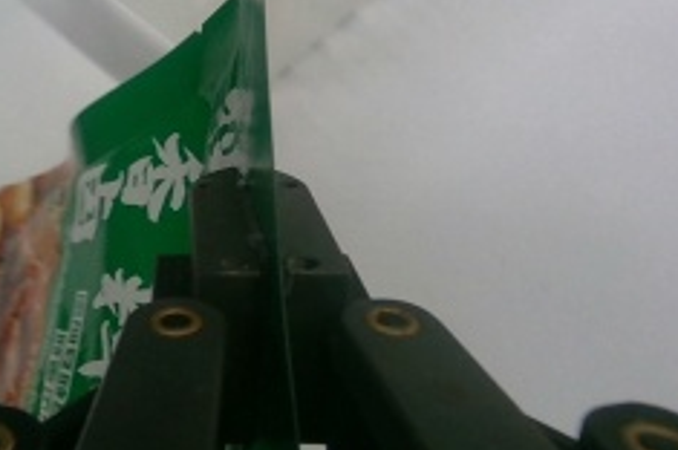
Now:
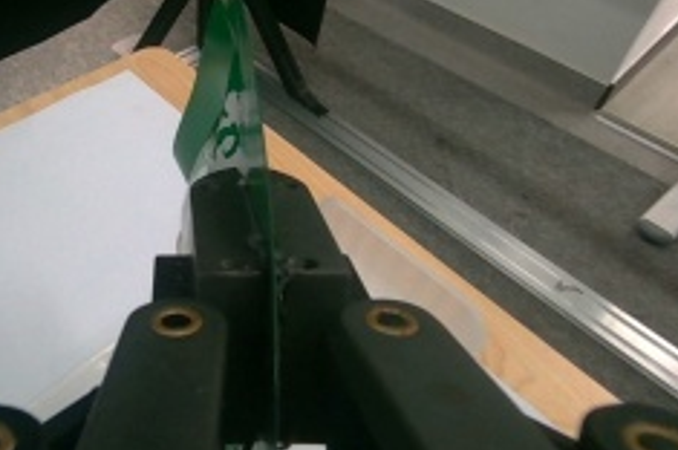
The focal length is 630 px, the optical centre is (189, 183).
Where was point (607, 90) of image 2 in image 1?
out of view
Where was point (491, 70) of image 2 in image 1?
out of view
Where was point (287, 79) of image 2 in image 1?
out of view
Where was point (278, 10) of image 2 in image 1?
out of view
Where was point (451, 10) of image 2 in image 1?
out of view
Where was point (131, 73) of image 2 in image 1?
out of view
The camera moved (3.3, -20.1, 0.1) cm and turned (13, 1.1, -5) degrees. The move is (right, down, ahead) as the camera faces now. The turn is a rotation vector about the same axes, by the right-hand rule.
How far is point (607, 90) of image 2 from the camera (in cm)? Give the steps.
In image 1: out of view, so can't triangulate
Depth by eye ≈ 151.6 cm
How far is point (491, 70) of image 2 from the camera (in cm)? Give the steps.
In image 1: out of view, so can't triangulate
Depth by eye ≈ 164.6 cm
